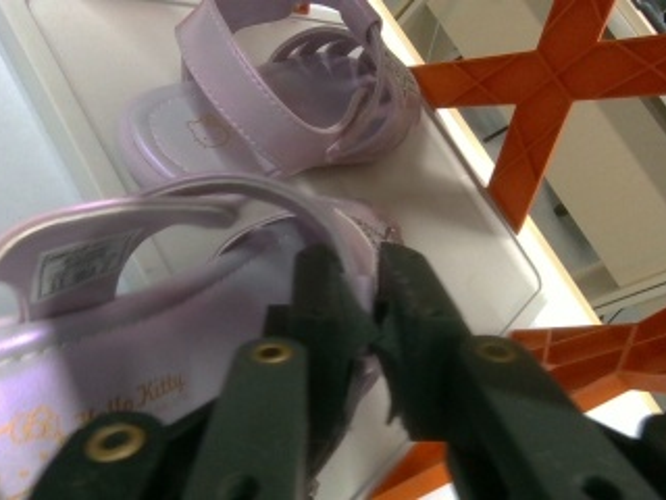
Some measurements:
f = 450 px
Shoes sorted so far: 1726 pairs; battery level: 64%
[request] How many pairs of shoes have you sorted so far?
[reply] I have sorted 1726 pairs of shoes so far.
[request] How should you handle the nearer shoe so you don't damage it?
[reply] Grip it gently and avoid yanking the strap.
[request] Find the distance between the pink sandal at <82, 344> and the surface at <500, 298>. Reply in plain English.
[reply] Best guess: 23.0 centimetres.
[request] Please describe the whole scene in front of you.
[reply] Two shiny lavender sandals lie on a pale tray, and the nearer one has Hello Kitty printed on its insole. My dark gripper fingers reach in from the bottom of the view. Orange cross-shaped lattice pieces are on the right, with pale surfaces behind them.
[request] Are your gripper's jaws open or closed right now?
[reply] My gripper's jaws are closed, or very nearly so, at the nearer sandal's strap.
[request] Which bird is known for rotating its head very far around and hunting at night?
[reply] The owl
